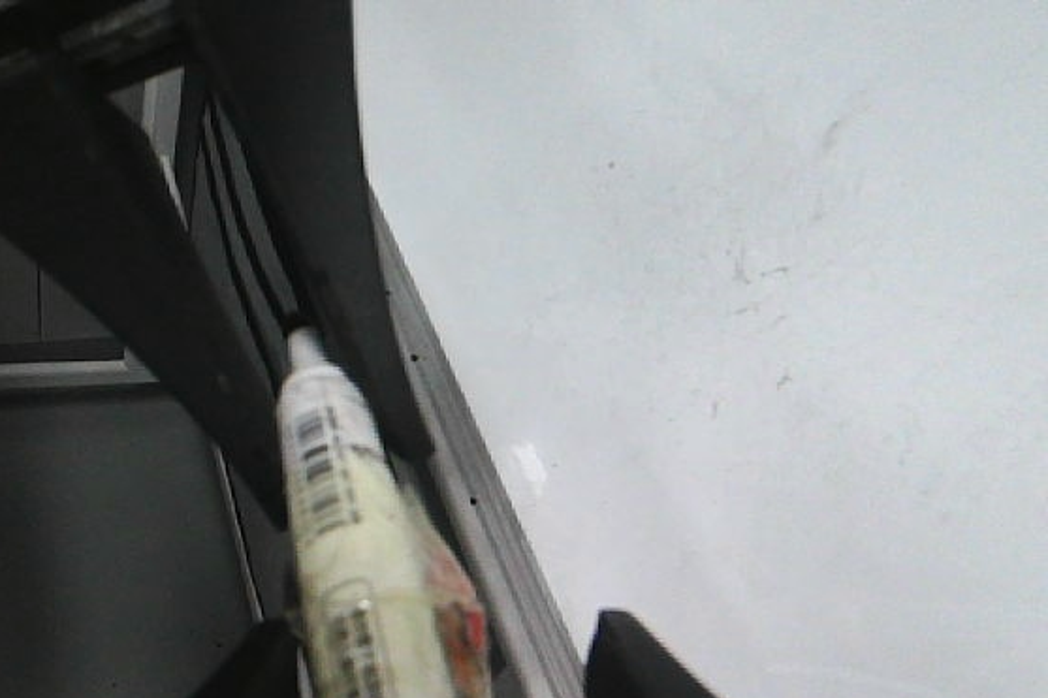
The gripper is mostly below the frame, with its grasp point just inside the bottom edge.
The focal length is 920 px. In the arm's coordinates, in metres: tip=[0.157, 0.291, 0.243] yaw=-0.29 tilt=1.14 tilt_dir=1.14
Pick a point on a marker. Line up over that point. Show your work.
Marker: at (362, 623)
Spot straight below the gripper: (458, 682)
Error right in the picture ~ -0.017 m
Error up in the picture ~ -0.007 m (measured parallel to the ground, though from here the point appears above the landing spot)
Picture right, in the arm's axes = (cos(yaw), sin(yaw)) = (cos(-0.29), sin(-0.29)) = (0.958, -0.286)
Picture up, in the arm's axes = (-sin(yaw), cos(yaw)) = (0.286, 0.958)
Move = error right * picture right + error up * picture up = -0.017 * (0.958, -0.286) + (-0.007) * (0.286, 0.958) = (-0.018, -0.002) m
New position = tip + move = (0.157, 0.291) + (-0.018, -0.002) = (0.139, 0.289) m
Distance to move = sqrt((-0.018)**2 + (-0.002)**2) = 0.018 m
Lined up before moving (within 0.02 m)? 0.018 < 0.02, so yes
